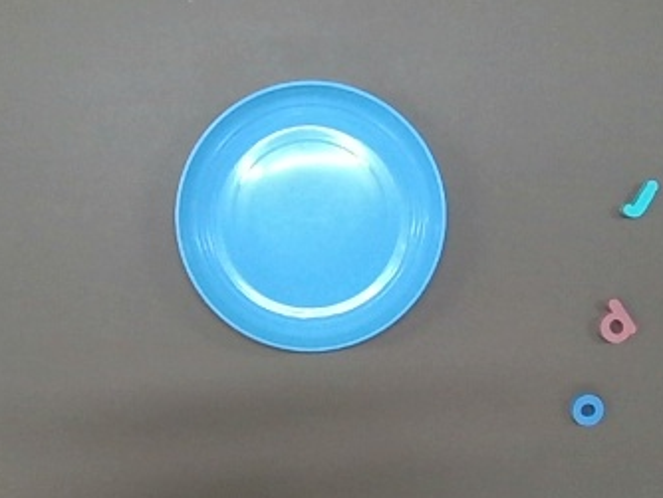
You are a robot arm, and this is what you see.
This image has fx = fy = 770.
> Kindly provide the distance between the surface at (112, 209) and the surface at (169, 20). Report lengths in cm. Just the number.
14.7
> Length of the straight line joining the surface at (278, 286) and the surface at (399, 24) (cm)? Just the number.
21.6
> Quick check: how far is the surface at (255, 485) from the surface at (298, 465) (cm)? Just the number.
3.8
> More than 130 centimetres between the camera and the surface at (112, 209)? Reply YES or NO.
NO.
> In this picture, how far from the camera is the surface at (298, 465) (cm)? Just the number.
59.8
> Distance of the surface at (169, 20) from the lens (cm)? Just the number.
57.6
